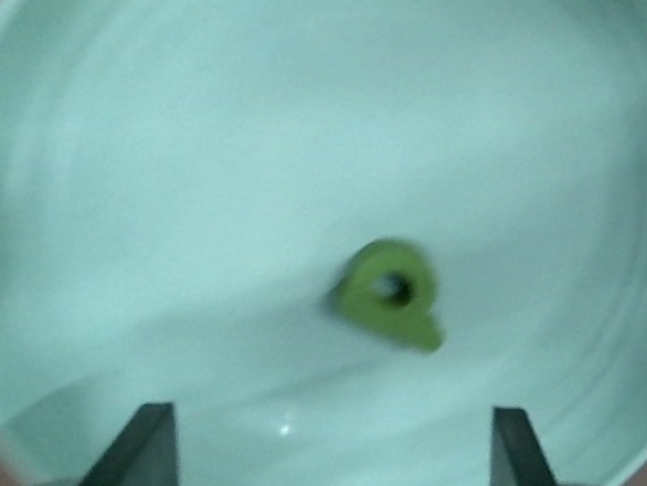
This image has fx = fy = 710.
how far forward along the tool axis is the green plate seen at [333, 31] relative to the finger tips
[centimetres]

1.9

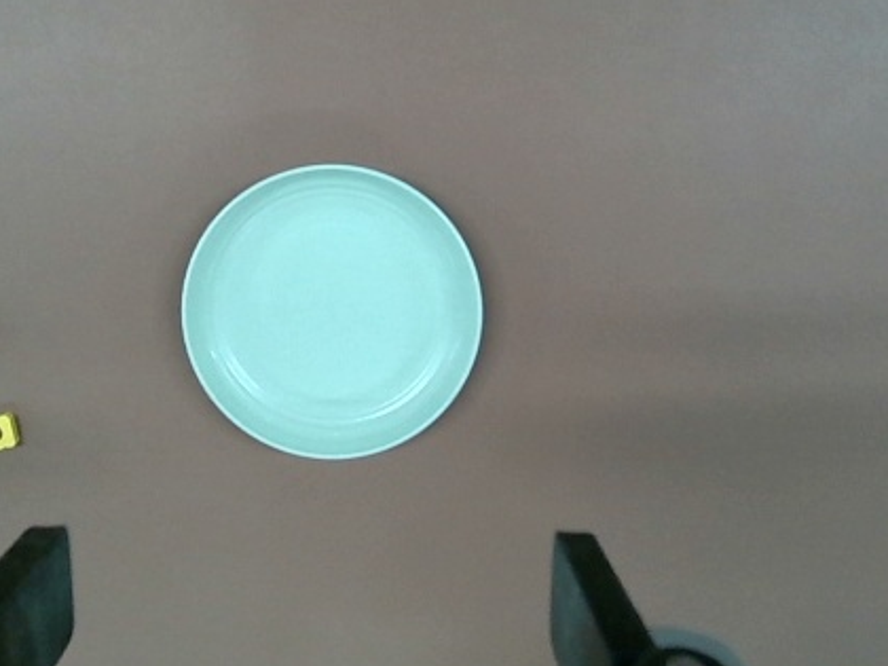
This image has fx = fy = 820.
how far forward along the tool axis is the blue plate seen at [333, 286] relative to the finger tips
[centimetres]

39.7

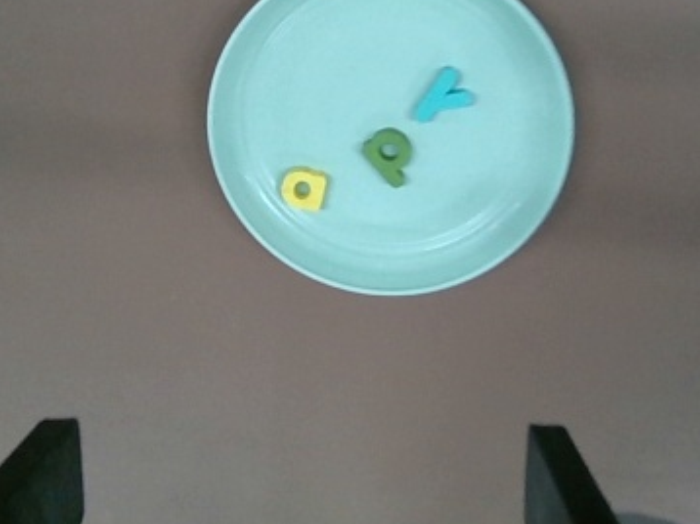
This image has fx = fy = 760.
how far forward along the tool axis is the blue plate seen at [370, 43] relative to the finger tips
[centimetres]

26.4

